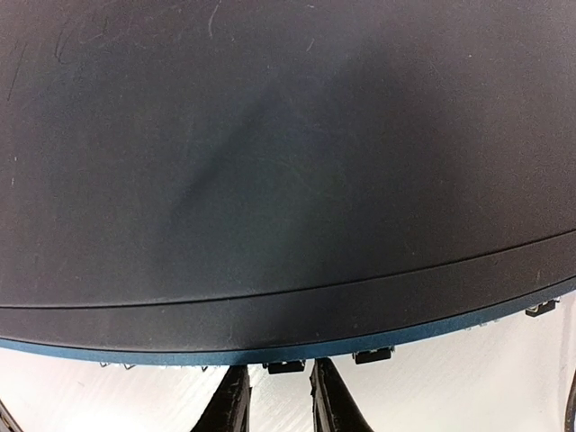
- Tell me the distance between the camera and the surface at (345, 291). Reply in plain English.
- Somewhere near 8.1cm.
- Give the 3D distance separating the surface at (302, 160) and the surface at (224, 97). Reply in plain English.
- About 3.3cm apart.
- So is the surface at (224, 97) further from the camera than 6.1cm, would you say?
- yes
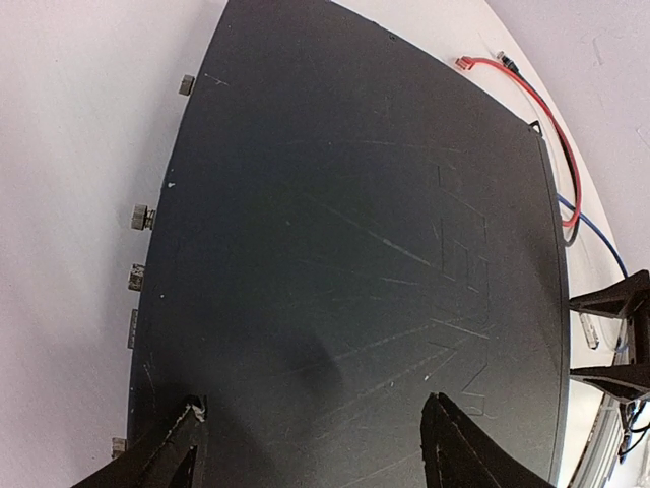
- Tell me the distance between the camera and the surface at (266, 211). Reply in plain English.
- Somewhere near 11.4cm.
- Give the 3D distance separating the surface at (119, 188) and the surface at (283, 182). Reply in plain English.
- About 7.3cm apart.
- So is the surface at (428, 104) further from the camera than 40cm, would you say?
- no
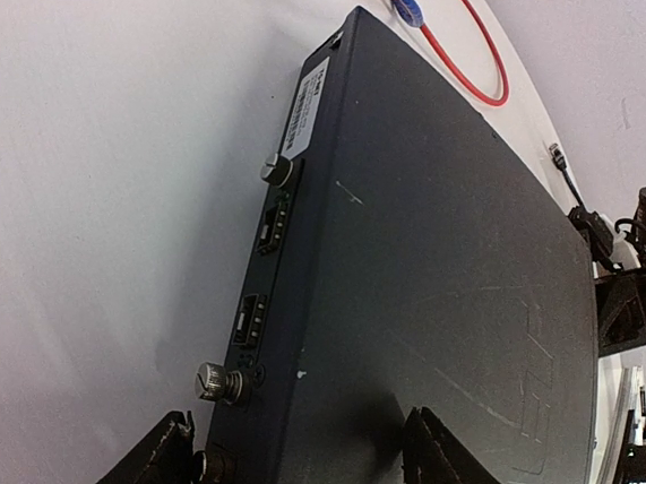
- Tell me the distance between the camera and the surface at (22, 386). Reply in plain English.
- Somewhere near 7.7cm.
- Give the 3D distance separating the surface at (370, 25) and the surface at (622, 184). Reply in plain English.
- About 53.6cm apart.
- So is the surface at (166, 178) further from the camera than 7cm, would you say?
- yes
